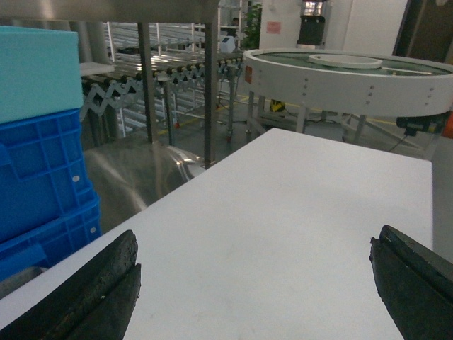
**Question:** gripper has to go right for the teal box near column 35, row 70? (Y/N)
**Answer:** N

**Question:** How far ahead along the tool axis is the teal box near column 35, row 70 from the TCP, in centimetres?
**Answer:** 30.3

